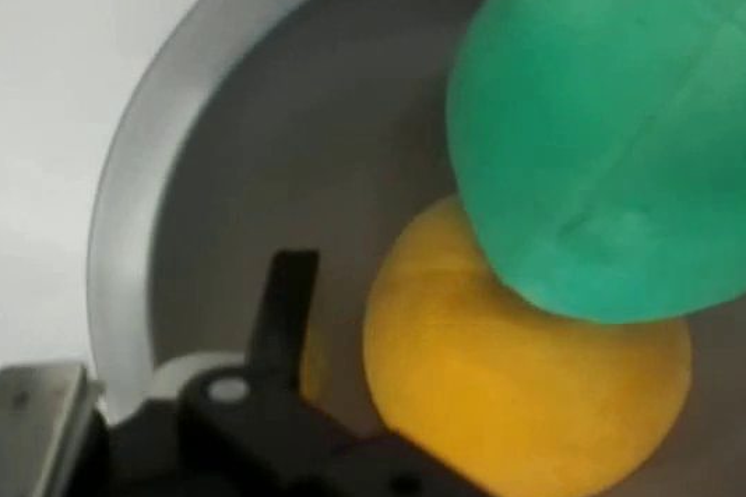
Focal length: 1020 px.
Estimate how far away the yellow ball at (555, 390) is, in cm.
17.7
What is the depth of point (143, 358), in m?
0.18
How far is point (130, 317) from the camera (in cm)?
18.3
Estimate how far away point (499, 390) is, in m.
0.17
